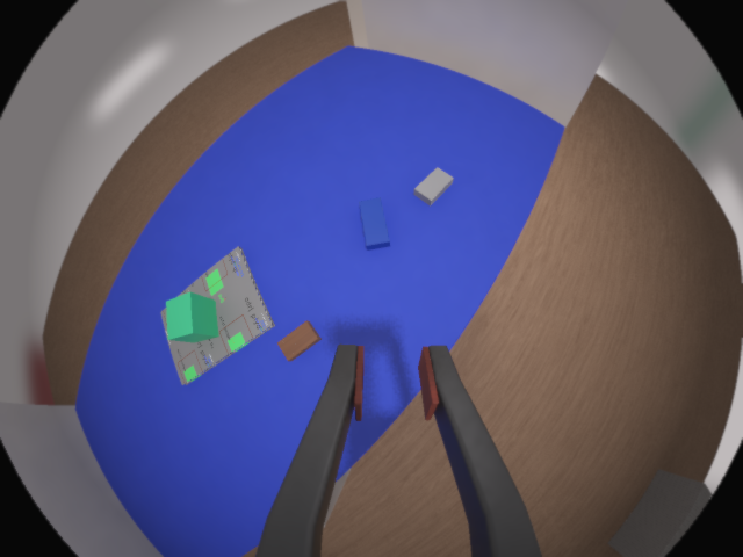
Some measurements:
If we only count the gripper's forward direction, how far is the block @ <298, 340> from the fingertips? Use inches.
4.4 inches.
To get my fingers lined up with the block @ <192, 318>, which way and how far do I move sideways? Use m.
0.213 metres left.
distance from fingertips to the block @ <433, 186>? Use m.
0.247 metres.
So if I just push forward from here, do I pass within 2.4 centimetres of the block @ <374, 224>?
Yes.
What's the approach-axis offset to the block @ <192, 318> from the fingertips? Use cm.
9.7 centimetres.
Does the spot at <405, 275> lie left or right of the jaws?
Right.
